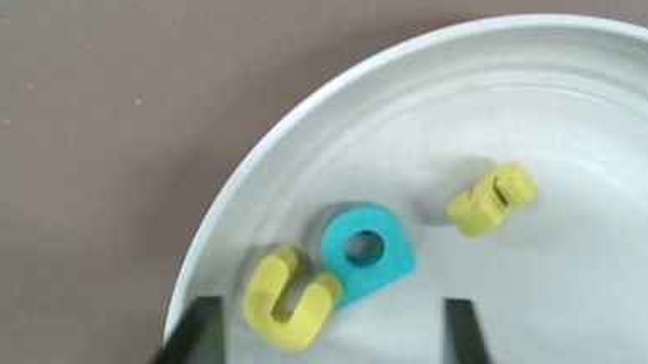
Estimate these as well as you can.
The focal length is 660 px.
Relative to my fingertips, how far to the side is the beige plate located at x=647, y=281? Maybe 96 millimetres to the right.
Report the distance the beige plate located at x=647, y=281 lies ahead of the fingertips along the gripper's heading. 41 millimetres in the pointing direction.
